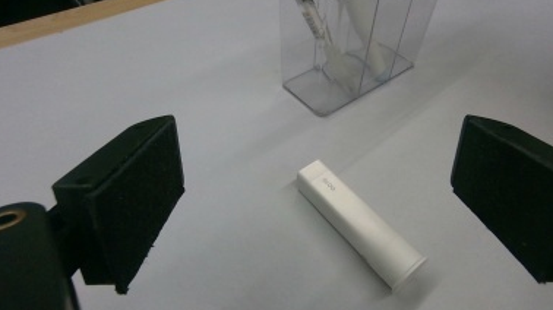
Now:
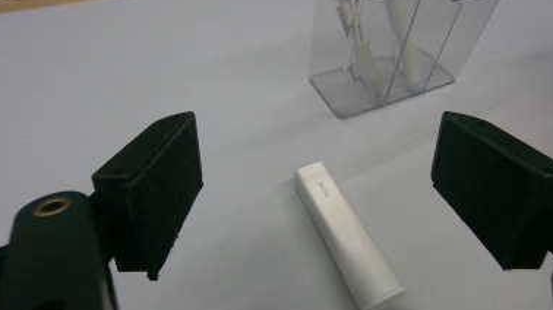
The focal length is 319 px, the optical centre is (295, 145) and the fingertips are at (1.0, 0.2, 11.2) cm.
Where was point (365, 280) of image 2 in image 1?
[390, 258]
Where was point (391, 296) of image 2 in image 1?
[416, 267]
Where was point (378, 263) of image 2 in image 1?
[396, 240]
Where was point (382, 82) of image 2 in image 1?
[354, 77]
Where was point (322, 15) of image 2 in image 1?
[287, 22]
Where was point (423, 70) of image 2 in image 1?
[386, 61]
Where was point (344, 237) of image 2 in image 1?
[360, 224]
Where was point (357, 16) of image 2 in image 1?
[324, 18]
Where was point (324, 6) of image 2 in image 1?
[289, 13]
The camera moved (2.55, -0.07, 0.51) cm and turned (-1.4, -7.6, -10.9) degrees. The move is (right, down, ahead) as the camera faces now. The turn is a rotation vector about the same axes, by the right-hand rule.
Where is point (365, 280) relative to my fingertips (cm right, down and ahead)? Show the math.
Same point in image 1: (390, 258)
Lens distortion: small
Corrected for the turn = (390, 258) rotated by (1.4, 7.6, 10.9) degrees = (413, 275)
Parallax in x = 413 - 365 = 48 px
Pixels from centre = 413 - 295 = 118 px
Depth = (focal length × move right - pixels from centre × move ahead) / parallax = (319 × 2.55 - 118 × 0.51) / 48 = (813.45 - 60.18) / 48 = 753.27 / 48 = 15.7 cm
Right of the camera = (x - centre x) × depth / focal length = (365 - 295) × 15.7 / 319 = 3.4 cm
Down from the camera = (y - centre y) × depth / focal length = (280 - 145) × 15.7 / 319 = 6.6 cm
Offset = (right, down, depth) - fingertips = (3.4, 6.6, 15.7) - (1.0, 0.2, 11.2) = (2.4, 6.4, 4.5) cm
If I closed now, would that point be between the fingertips? no
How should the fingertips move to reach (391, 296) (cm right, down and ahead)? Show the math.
Same point in image 1: (416, 267)
Lens distortion: small
Corrected for the turn = (416, 267) rotated by (1.4, 7.6, 10.9) degrees = (439, 290)
Parallax in x = 439 - 391 = 48 px
Pixels from centre = 439 - 295 = 144 px
Depth = (focal length × move right - pixels from centre × move ahead) / parallax = (319 × 2.55 - 144 × 0.51) / 48 = (813.45 - 73.44) / 48 = 740.01 / 48 = 15.4 cm
Right of the camera = (x - centre x) × depth / focal length = (391 - 295) × 15.4 / 319 = 4.6 cm
Down from the camera = (y - centre y) × depth / focal length = (296 - 145) × 15.4 / 319 = 7.3 cm
Offset = (right, down, depth) - fingertips = (4.6, 7.3, 15.4) - (1.0, 0.2, 11.2) = (3.6, 7.1, 4.2) cm
If I closed now, would that point be between the fingertips? no
